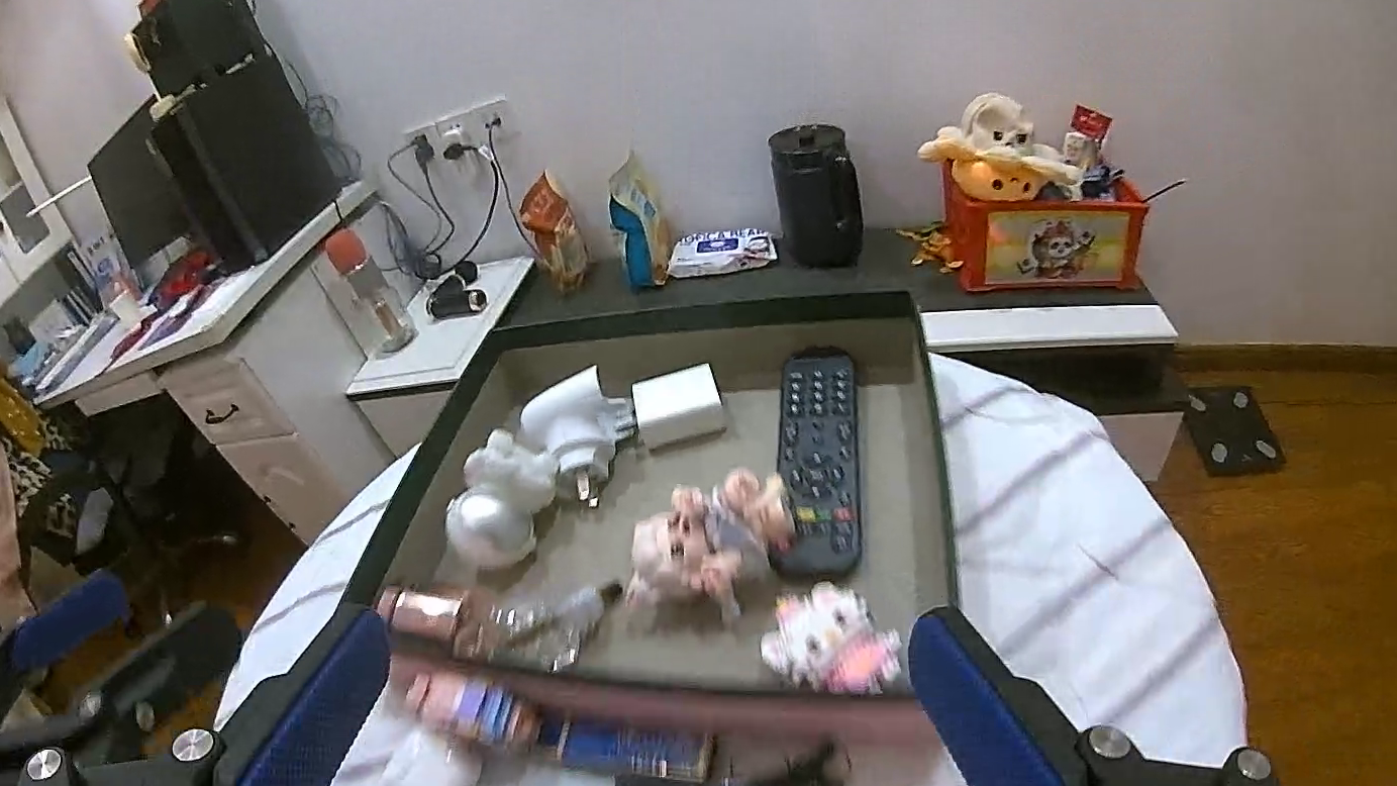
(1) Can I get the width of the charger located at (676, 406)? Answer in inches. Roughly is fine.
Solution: About 2 in.
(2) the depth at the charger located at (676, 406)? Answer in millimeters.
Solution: It's roughly 359 mm from the lens.
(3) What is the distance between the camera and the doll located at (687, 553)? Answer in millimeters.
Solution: Looks like 269 mm.
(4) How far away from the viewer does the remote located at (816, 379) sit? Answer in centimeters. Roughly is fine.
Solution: 35 cm.
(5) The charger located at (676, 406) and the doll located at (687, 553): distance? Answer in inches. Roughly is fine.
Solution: I'd say 4 in.
